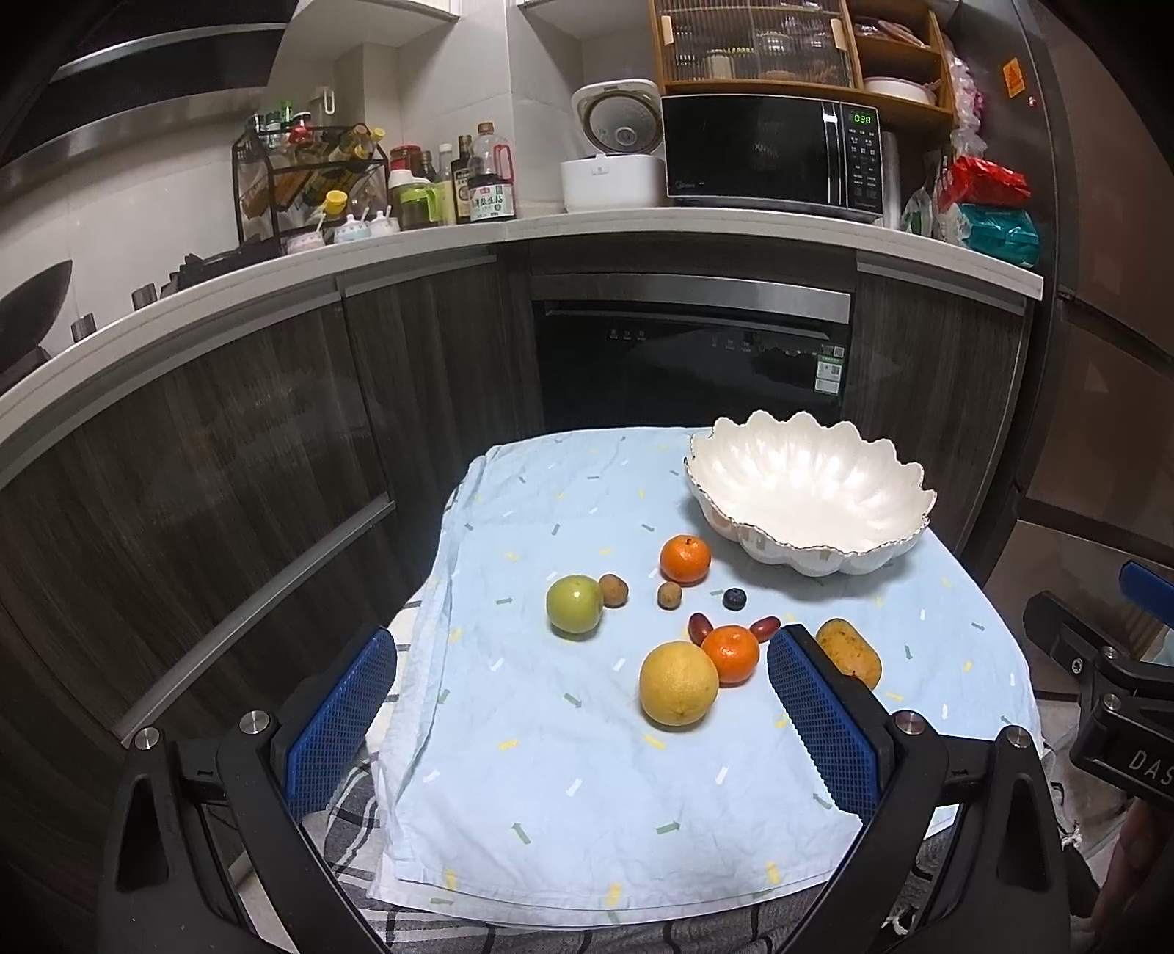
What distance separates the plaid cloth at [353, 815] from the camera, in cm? 21.6 centimeters
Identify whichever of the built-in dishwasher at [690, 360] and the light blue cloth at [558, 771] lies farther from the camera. The built-in dishwasher
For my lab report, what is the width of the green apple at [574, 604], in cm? 4.5 centimeters
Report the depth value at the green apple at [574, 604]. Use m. 0.341 meters
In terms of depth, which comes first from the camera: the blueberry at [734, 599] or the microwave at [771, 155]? The blueberry
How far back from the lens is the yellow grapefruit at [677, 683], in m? 0.261 meters
